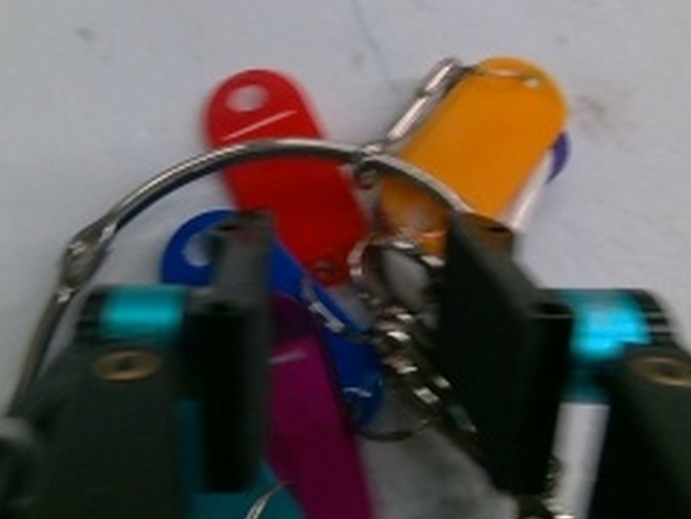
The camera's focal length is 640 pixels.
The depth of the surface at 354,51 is 0.142 m.
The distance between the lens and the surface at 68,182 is 0.119 m.
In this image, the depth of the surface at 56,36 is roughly 0.130 m.
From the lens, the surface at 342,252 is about 0.105 m away.
